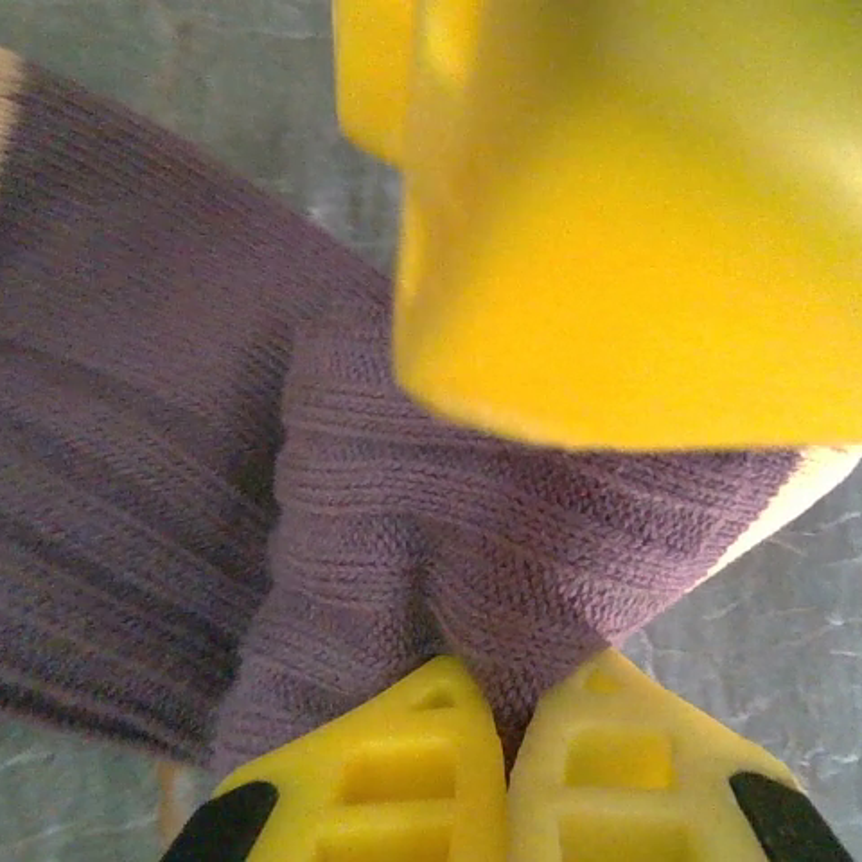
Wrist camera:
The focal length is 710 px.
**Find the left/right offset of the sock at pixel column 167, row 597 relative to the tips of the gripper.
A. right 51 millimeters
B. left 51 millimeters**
B

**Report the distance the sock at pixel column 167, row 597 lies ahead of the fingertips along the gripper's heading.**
11 millimeters

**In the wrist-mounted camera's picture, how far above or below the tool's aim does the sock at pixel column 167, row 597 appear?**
up 6 millimeters

